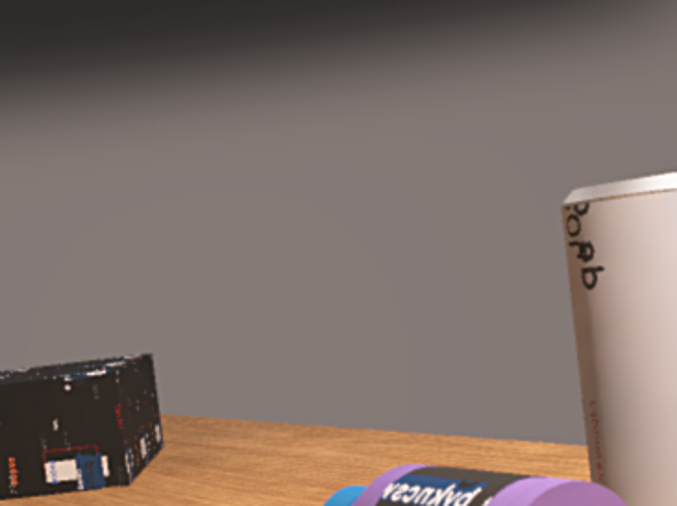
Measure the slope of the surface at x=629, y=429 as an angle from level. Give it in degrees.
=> 90°.
